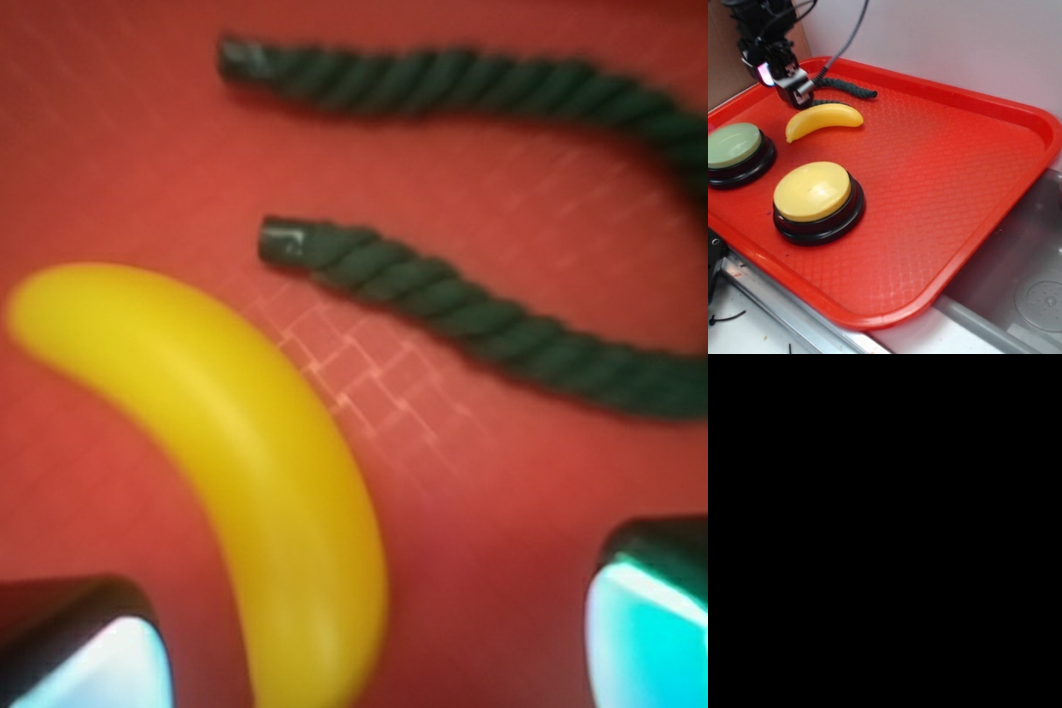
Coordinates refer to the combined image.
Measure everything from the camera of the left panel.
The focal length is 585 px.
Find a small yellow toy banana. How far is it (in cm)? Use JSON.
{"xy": [229, 454], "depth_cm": 8.8}
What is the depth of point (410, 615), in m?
0.108
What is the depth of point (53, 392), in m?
0.111
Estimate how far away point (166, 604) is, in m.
0.106
